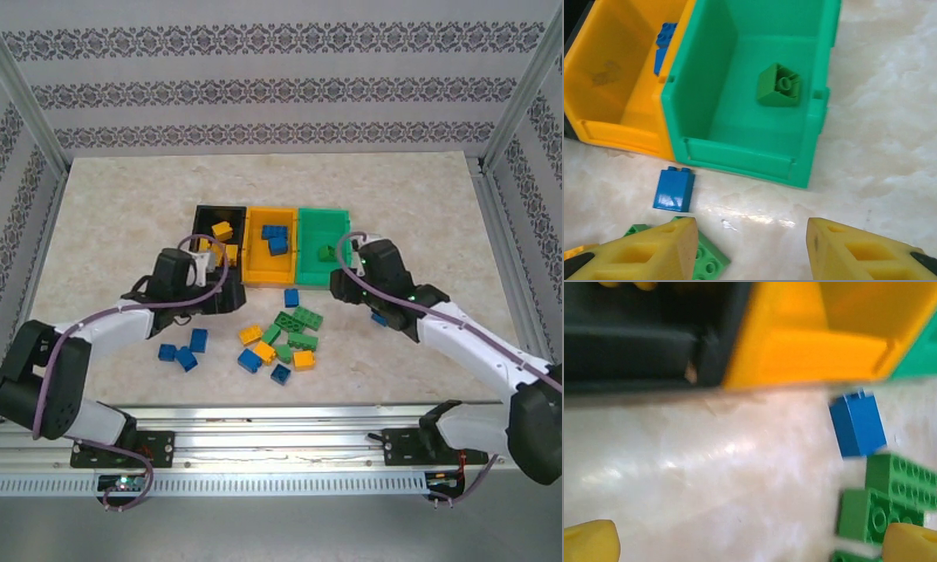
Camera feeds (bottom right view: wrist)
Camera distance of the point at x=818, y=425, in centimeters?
Approx. 20.3 cm
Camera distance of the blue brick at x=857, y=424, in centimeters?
Approx. 20.2 cm
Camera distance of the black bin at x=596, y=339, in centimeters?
Approx. 9.3 cm
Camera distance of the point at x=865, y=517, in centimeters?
Approx. 18.3 cm
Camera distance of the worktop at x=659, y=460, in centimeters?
Approx. 14.2 cm
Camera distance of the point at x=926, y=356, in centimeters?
Approx. 21.3 cm
